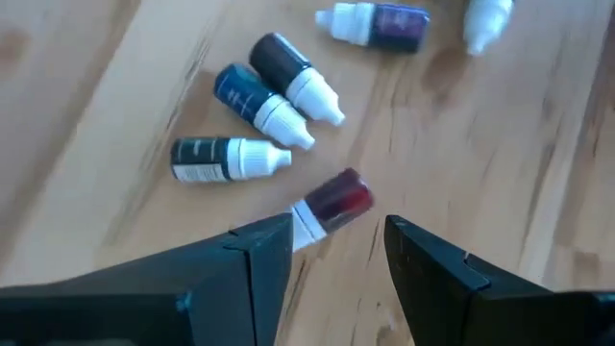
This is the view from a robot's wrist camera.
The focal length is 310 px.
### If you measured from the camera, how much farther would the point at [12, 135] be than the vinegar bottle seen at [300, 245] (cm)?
Vinegar bottle not found.

### How far does the red bottle lie from the point of view of this shot (cm)?
12.5 cm.

